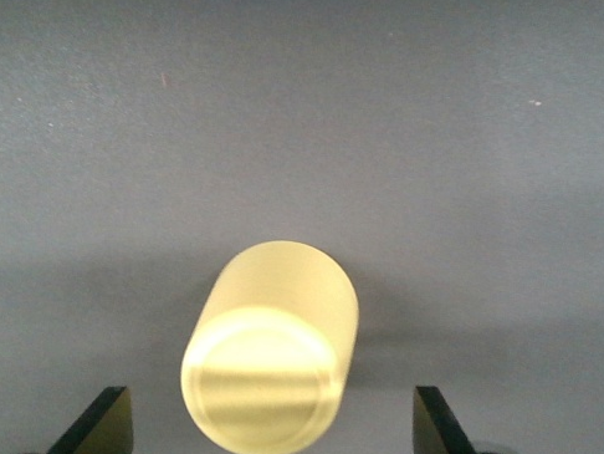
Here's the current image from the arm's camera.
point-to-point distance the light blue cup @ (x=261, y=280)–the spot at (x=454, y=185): Not in view
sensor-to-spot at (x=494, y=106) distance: 22.9 centimeters
